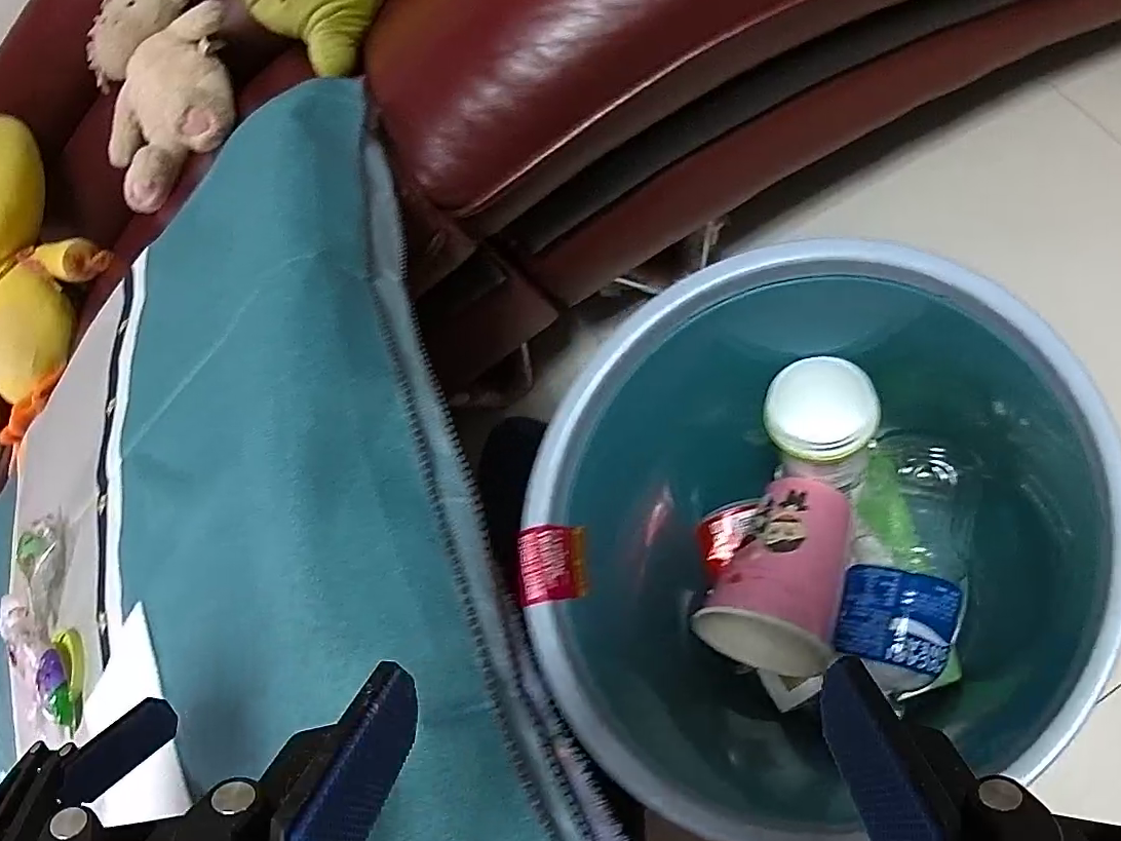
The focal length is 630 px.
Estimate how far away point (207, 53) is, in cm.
53.5
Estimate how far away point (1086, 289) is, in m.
0.550
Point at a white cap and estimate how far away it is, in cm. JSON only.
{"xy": [820, 410], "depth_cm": 28.4}
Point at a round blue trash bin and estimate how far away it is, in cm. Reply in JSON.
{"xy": [1103, 625], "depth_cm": 16.3}
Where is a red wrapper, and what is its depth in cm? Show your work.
Position in the image: (550, 564)
Opposite edges: (548, 525), (551, 602)
Size in pixels = √((551 - 548)² + (602 - 525)²) = 77 px
Real size ≈ 3.1 cm
Distance = focal length · real size / size in pixels = 630 · 3.1 / 77 = 25.4 cm
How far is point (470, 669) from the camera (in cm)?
22.0
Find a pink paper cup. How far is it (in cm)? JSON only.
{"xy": [784, 574], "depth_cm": 28.3}
